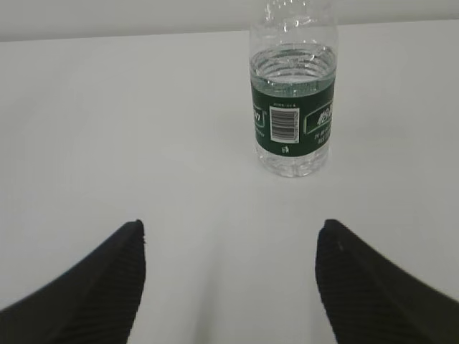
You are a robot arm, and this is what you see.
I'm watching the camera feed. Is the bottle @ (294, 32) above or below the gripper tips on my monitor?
Above.

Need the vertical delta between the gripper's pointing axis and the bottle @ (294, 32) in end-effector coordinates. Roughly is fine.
5 centimetres up.

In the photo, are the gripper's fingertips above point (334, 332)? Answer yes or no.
Yes.

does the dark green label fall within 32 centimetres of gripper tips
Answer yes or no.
Yes.

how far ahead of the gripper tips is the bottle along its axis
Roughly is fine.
~13 centimetres.

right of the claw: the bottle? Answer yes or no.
Yes.

